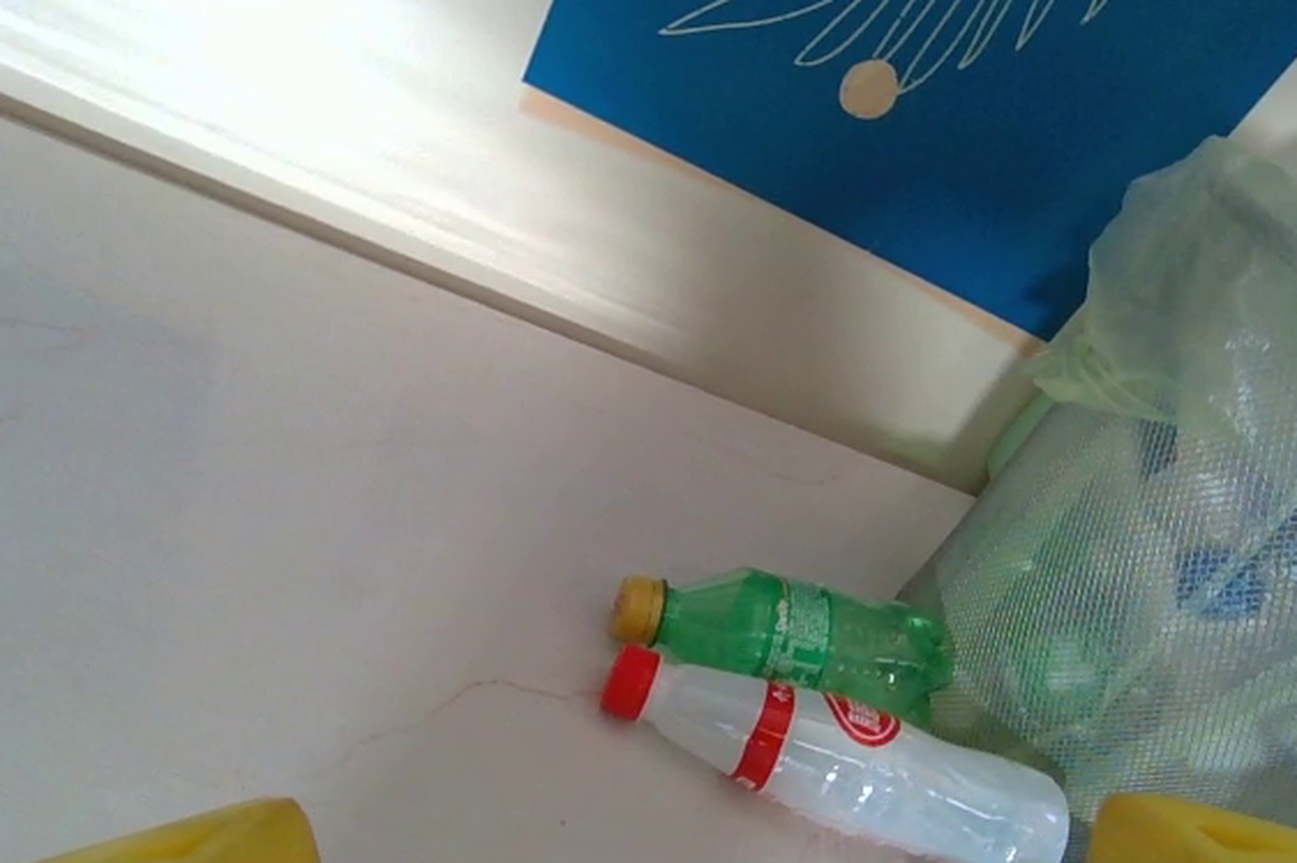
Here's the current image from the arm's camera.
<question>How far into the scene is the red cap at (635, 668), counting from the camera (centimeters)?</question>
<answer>Approx. 37.5cm.</answer>
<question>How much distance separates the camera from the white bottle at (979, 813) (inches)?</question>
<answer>Approx. 14.8in.</answer>
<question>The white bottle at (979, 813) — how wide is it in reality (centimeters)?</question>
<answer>Approx. 5.1cm.</answer>
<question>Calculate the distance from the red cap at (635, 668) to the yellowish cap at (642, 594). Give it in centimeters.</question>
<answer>Approx. 4.3cm.</answer>
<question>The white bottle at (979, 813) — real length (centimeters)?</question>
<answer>Approx. 20.1cm.</answer>
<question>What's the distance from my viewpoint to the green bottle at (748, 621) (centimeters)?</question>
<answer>Approx. 40.2cm.</answer>
